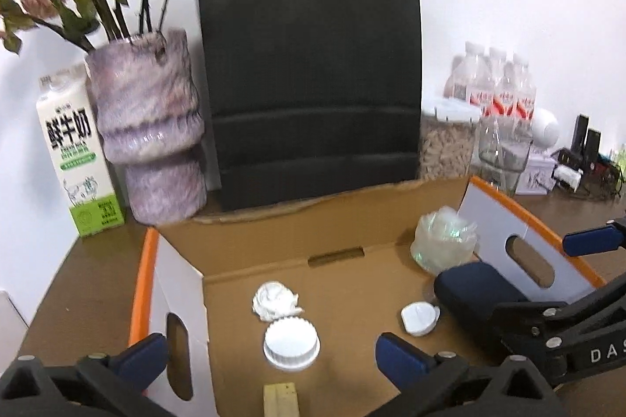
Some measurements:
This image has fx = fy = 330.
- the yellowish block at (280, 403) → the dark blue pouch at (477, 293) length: 17 centimeters
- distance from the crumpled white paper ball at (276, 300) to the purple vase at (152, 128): 23 centimeters
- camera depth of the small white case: 23 centimeters
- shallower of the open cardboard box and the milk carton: the open cardboard box
